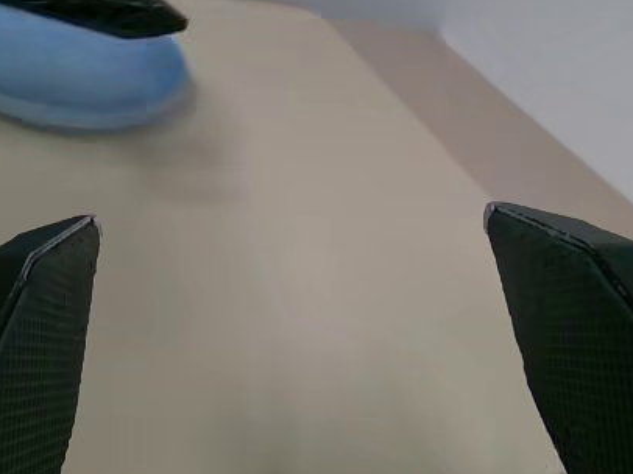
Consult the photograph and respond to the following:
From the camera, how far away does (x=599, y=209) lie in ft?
1.98

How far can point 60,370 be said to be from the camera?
7.9 centimetres

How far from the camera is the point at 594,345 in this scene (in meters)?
0.08

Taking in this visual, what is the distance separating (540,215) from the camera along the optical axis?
0.09m

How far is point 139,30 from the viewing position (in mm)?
280

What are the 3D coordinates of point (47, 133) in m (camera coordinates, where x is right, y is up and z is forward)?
(-0.173, 0.067, 0.376)

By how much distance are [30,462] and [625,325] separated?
6.9 centimetres

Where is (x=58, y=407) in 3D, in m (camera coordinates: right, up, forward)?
(-0.034, -0.023, 0.079)

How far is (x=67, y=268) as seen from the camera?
0.08 m

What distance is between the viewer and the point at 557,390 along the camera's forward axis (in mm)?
87

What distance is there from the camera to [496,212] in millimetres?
103

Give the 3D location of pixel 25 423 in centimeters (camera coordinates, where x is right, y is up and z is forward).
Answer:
(-3.3, -2.1, 6.7)

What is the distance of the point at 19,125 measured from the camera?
0.37 m

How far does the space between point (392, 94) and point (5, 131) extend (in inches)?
15.90
